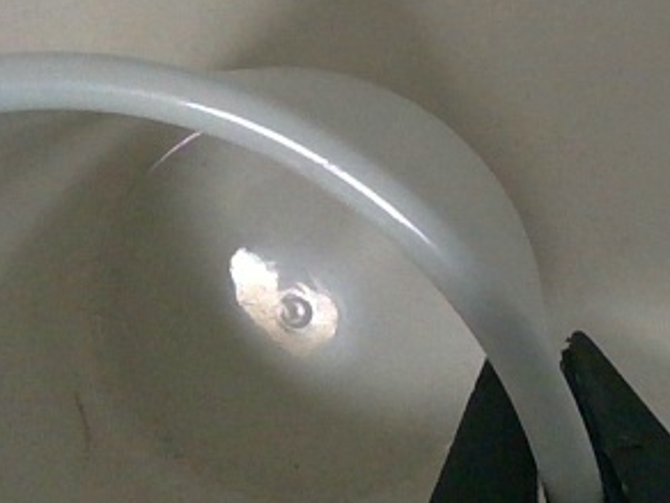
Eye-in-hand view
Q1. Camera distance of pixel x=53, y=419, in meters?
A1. 0.155m

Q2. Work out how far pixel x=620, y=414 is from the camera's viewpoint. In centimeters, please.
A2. 8.2cm

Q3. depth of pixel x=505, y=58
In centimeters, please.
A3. 17.3cm

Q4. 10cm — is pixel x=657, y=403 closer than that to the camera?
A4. no

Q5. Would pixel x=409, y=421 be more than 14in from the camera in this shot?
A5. no

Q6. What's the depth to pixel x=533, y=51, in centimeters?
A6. 17.2cm

